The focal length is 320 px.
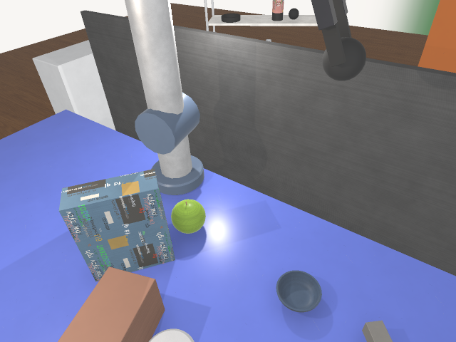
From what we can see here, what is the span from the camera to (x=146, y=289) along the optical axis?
1.668 feet

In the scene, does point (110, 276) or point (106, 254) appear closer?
point (110, 276)

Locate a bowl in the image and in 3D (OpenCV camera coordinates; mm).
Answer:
(298, 291), at (132, 224, 600)

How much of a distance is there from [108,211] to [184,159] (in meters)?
0.29

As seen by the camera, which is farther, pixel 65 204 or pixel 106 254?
pixel 106 254

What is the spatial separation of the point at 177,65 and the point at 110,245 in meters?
0.39

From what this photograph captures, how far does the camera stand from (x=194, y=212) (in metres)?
0.69

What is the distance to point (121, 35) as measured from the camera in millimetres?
1093

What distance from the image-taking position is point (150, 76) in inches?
25.80

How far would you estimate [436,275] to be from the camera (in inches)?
24.35

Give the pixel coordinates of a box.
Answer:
(118, 222)

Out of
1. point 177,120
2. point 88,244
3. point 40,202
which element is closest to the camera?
point 88,244

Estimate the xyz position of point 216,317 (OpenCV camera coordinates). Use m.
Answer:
(-0.021, 0.260, 0.571)

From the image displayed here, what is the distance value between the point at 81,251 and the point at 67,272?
0.12m

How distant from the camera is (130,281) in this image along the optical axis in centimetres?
52.0

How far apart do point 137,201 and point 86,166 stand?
471 mm

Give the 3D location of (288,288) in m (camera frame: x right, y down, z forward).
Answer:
(0.113, 0.221, 0.604)

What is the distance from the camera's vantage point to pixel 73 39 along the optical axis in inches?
170.94

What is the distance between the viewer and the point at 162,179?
82.1 centimetres
